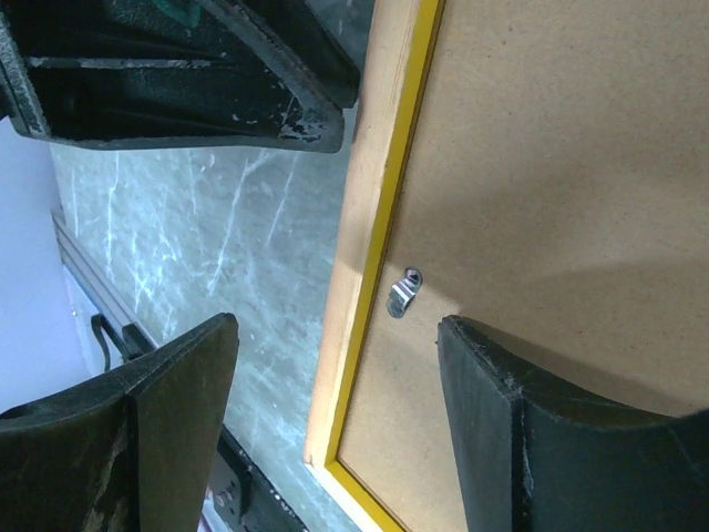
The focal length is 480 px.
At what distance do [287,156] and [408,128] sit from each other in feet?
0.26

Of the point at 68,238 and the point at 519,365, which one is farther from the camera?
the point at 68,238

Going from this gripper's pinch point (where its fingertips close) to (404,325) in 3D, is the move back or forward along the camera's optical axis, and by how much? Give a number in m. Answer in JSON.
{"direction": "forward", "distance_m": 0.020}

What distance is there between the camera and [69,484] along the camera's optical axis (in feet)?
0.21

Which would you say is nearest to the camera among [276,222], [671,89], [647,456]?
[647,456]

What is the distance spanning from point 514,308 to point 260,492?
28.4cm

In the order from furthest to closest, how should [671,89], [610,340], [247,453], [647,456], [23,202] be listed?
[23,202]
[247,453]
[610,340]
[671,89]
[647,456]

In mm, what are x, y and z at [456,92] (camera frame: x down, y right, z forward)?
(-46, 27, 126)

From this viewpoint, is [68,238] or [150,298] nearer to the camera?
[150,298]

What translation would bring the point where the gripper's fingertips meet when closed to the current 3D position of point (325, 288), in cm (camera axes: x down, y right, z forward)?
(-0.8, -0.8, 6.6)

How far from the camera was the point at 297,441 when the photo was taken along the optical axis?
0.28 metres

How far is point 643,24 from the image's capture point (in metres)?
0.09

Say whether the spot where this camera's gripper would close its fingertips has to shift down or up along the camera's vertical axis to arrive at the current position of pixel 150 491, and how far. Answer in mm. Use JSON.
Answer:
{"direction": "down", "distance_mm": 23}

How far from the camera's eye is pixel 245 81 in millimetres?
128

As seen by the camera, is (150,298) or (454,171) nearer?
(454,171)

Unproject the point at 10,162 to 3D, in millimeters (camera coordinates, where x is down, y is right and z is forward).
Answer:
(-106, -351, 486)

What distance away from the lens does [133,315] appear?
446mm

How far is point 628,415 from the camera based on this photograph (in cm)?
7.0

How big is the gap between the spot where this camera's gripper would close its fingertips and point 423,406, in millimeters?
52

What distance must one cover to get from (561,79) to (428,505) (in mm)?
163

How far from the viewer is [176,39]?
0.399 feet

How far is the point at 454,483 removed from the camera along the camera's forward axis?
0.18 meters

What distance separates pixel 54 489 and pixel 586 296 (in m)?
0.11

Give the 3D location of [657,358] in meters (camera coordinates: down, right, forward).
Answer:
(0.022, 0.071, 0.111)

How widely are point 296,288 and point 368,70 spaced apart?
122 mm

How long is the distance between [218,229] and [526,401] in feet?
0.73

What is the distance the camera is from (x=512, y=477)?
8.0 cm
